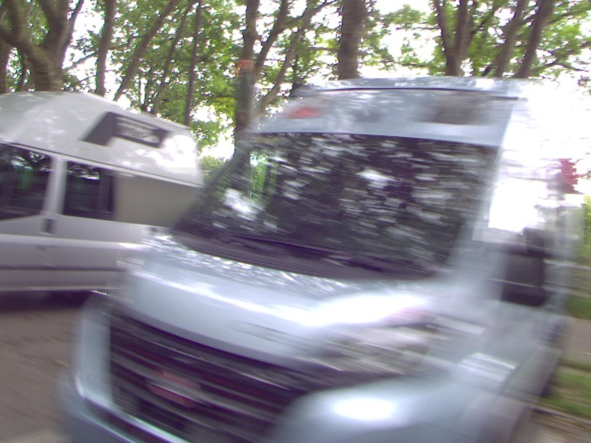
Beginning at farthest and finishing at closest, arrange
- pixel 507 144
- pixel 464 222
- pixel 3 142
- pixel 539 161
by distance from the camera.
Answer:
pixel 3 142 → pixel 464 222 → pixel 539 161 → pixel 507 144

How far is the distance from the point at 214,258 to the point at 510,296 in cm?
138

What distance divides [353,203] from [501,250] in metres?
1.79

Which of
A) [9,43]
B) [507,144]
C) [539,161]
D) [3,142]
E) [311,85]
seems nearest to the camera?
[507,144]

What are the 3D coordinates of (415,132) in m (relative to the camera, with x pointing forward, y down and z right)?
(3.05, -0.49, 0.69)

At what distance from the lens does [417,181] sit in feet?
22.9

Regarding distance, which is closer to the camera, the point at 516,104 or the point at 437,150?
the point at 437,150

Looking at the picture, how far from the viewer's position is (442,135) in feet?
9.58

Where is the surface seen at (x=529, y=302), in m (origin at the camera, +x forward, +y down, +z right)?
(2.45, 0.36, 1.07)

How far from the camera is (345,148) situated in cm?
313

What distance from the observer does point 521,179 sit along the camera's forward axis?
2.82 m

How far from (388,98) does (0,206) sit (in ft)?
14.3

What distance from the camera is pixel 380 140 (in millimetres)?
3079

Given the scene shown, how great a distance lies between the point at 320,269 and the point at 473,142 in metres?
1.17

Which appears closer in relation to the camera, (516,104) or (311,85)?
(516,104)

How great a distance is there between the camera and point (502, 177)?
104 inches

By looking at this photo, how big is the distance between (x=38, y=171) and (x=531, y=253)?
6.01 metres

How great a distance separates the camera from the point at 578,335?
9327 millimetres

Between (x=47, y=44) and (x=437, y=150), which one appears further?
(x=47, y=44)

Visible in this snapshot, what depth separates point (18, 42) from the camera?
10.2 meters

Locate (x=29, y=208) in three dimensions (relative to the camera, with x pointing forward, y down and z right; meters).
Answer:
(6.30, -0.15, -3.16)

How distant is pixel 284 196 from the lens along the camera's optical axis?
13.7 ft

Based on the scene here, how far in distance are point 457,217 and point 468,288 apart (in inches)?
59.4
